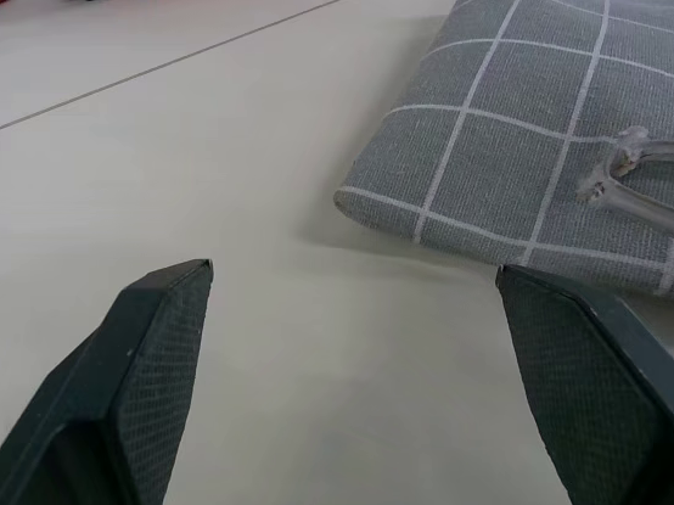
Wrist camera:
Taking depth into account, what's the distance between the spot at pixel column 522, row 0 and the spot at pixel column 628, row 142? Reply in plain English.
The distance is about 9 cm.
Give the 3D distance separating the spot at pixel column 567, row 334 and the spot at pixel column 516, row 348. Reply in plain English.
Just about 2 cm.
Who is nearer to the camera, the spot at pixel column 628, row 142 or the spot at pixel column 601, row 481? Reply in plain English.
The spot at pixel column 601, row 481 is nearer the lens.
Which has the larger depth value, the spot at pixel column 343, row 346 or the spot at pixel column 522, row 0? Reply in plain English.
The spot at pixel column 522, row 0, it's more distant.
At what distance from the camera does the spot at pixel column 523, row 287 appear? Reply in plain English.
About 9 cm from the camera.
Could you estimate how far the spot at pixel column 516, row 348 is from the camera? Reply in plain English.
Maybe 9 cm.
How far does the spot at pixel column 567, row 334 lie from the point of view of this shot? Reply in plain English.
Around 8 cm.
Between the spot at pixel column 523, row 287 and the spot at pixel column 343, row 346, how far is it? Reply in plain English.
Somewhere around 5 cm.
